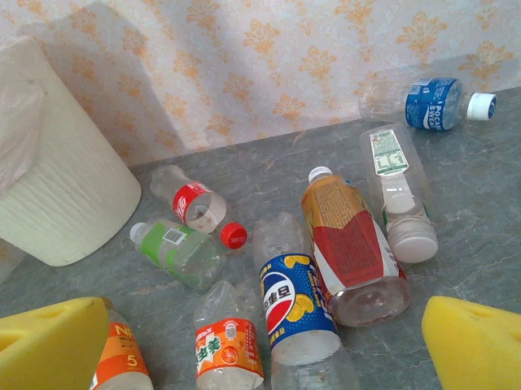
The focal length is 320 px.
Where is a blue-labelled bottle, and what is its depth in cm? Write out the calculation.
Location: (435, 103)
Endpoints: (427, 78), (427, 128)
Size in pixels = 128 - 78 = 50 px
True size ≈ 6.2 cm
Depth = focal length * true size / size in pixels = 320 * 6.2 / 50 = 39.7 cm
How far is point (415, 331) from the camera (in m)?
0.26
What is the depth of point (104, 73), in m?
0.60
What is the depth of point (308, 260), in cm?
29.4
